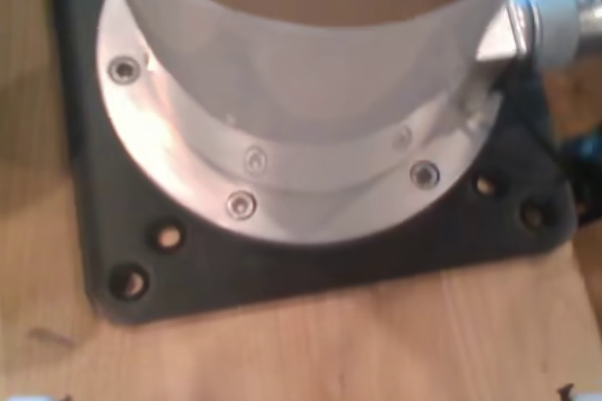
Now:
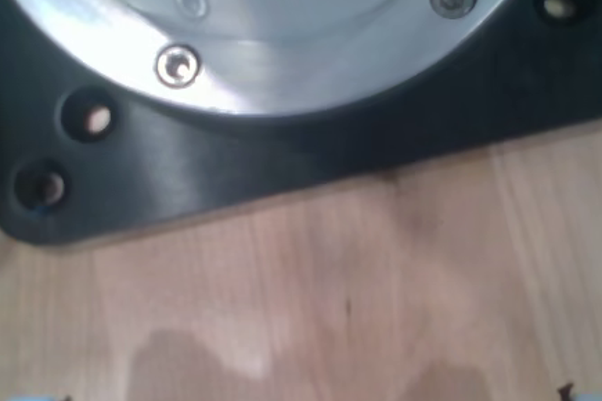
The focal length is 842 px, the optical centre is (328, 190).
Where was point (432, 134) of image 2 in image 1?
[404, 262]
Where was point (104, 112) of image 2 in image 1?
[177, 233]
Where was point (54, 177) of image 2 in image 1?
[135, 276]
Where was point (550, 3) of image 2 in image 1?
[480, 183]
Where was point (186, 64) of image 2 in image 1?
[245, 204]
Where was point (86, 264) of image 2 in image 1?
[152, 341]
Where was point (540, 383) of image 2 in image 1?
out of view
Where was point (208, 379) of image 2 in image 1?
out of view
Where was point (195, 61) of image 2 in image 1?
[252, 203]
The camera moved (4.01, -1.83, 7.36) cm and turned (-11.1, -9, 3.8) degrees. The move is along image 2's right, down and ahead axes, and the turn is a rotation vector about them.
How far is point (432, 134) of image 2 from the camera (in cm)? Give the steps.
In image 1: (404, 262)
Lens distortion: small
With the camera's turn undone = (404, 262) rotated by (11.1, 9, -3.8) degrees = (540, 88)
Shift in x = 540 − 432 = 108 px
Pixels from centre = 540 − 328 = 212 px
Depth = (focal length × move right − pixels from centre × move ahead) ÷ shift = (842 × 4.01 − 212 × 7.36) ÷ 108 = (3376.42 − 1560.32) ÷ 108 = 1816.1 ÷ 108 = 16.8 cm
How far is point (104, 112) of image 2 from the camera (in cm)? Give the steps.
In image 1: (177, 233)
Lens distortion: small
With the camera's turn undone = (177, 233) rotated by (11.1, 9, -3.8) degrees = (308, 75)
Shift in x = 308 − 104 = 204 px
Pixels from centre = 308 − 328 = -20 px
Depth = (focal length × move right − pixels from centre × move ahead) ÷ shift = (842 × 4.01 − (-20) × 7.36) ÷ 204 = (3376.42 − (-147.2)) ÷ 204 = 3523.62 ÷ 204 = 17.3 cm
